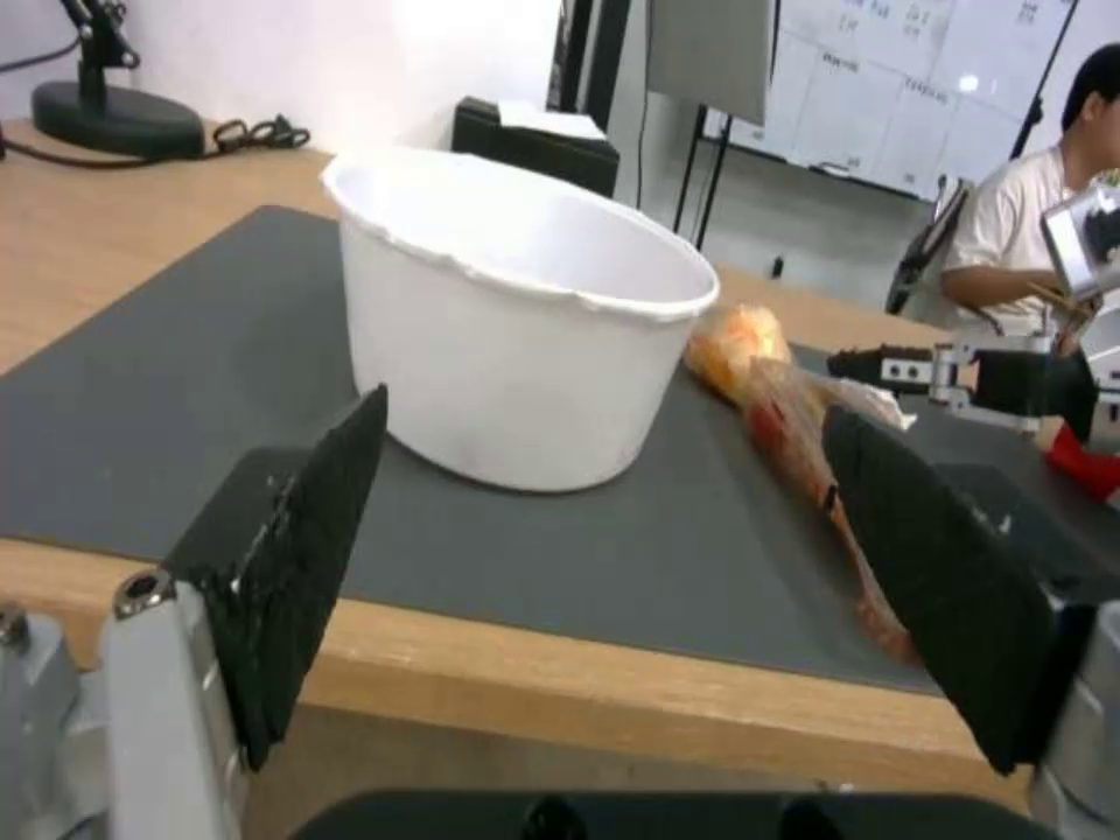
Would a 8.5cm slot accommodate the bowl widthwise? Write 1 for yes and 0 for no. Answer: 0
